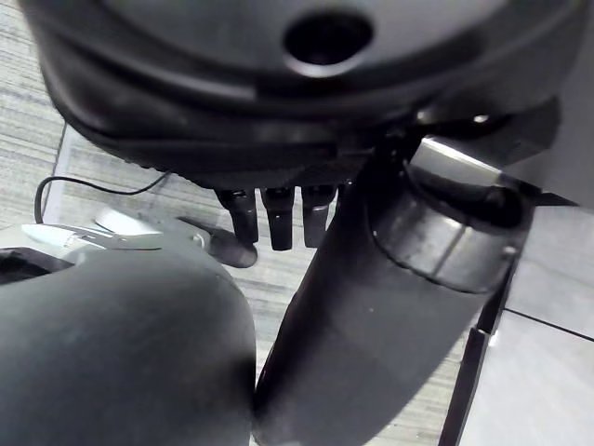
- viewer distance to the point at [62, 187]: 22.4 in.
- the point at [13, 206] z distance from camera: 21.9 in.
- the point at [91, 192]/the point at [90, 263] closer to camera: The point at [90, 263].
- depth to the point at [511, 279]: 26.4 in.
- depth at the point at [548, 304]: 22.4 in.
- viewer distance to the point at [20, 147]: 21.7 in.
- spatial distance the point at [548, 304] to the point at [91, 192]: 38.5 in.
